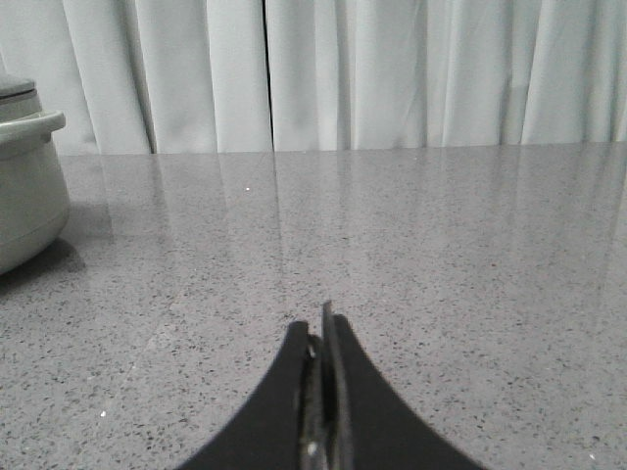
- What depth would a depth sensor at the camera report for the spot at pixel x=55, y=54?
[A] 73.5 cm
[B] 35.3 cm
[C] 152.9 cm
- [A]
- hey which is further back, the spot at pixel x=182, y=373 or the spot at pixel x=260, y=440
[A] the spot at pixel x=182, y=373
[B] the spot at pixel x=260, y=440
- [A]
- Estimate how far the spot at pixel x=55, y=54 lies from the spot at pixel x=381, y=442 in the physical scene.
[A] 14.7 cm
[B] 46.4 cm
[C] 82.6 cm
[D] 26.1 cm
- [C]
- The spot at pixel x=46, y=133 and the spot at pixel x=541, y=100: which of them is farther from the lens?
[A] the spot at pixel x=541, y=100
[B] the spot at pixel x=46, y=133
- [A]
